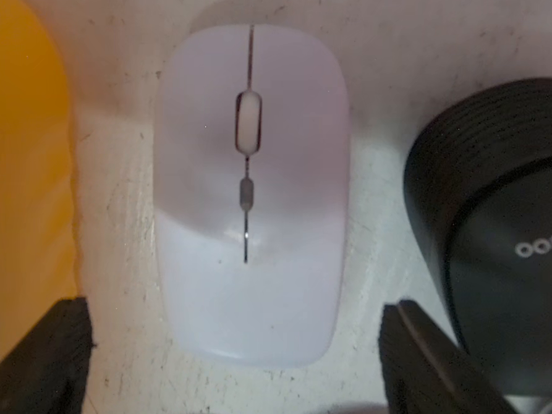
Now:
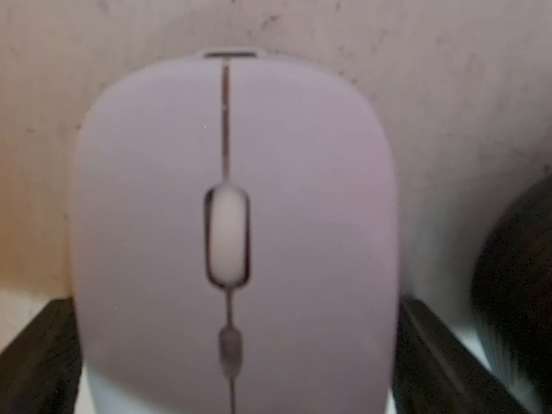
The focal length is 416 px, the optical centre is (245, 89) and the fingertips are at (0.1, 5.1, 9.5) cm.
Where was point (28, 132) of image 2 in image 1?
[126, 75]
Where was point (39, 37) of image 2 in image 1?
[140, 14]
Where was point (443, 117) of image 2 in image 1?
[386, 75]
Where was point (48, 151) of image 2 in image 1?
[136, 88]
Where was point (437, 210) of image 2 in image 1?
[384, 138]
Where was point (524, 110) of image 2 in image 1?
[436, 72]
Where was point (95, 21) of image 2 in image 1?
[174, 6]
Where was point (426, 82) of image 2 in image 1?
[373, 51]
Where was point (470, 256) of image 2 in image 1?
[401, 167]
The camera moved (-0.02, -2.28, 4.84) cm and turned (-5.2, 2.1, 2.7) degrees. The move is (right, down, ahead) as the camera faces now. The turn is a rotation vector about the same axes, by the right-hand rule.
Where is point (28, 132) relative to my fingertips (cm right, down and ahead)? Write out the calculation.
Match in image 1: (126, 75)
Lens distortion: small
Corrected for the turn = (126, 75) rotated by (5.2, -2.1, -2.7) degrees = (107, 43)
Disparity in y = 43 − 132 = -89 px
Pixels from centre = 43 − 89 = -46 px
Depth = (focal length × move down − pixels from centre × move ahead) ÷ disparity = (416 × (-2.28) − (-46) × 4.84) ÷ (-89) = (-948.48 − (-222.64)) ÷ (-89) = -725.84 ÷ (-89) = 8.2 cm
Right of the camera = (x − centre x) × depth ÷ focal length = (28 − 245) × 8.2 ÷ 416 = -4.3 cm
Down from the camera = (y − centre y) × depth ÷ focal length = (132 − 89) × 8.2 ÷ 416 = 0.8 cm
From the fingertips = (right, down, depth) − fingertips = (-4.3, 0.8, 8.2) − (0.1, 5.1, 9.5) = (-4.4, -4.3, -1.3) cm
Would closing now pinch that exact spot? no
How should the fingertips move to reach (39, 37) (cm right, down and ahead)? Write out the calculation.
Match in image 1: (140, 14)
Lens distortion: small
Corrected for the turn = (140, 14) rotated by (5.2, -2.1, -2.7) degrees = (117, -21)
Disparity in x = 117 − 39 = 78 px
Pixels from centre = 117 − 245 = -128 px
Depth = (focal length × move right − pixels from centre × move ahead) ÷ disparity = (416 × (-0.02) − (-128) × 4.84) ÷ 78 = (-8.32 − (-619.52)) ÷ 78 = 611.2 ÷ 78 = 7.8 cm
Right of the camera = (x − centre x) × depth ÷ focal length = (39 − 245) × 7.8 ÷ 416 = -3.9 cm
Down from the camera = (y − centre y) × depth ÷ focal length = (37 − 89) × 7.8 ÷ 416 = -1.0 cm
From the fingertips = (right, down, depth) − fingertips = (-3.9, -1.0, 7.8) − (0.1, 5.1, 9.5) = (-4.0, -6.1, -1.7) cm
Would closing now pinch that exact spot? no
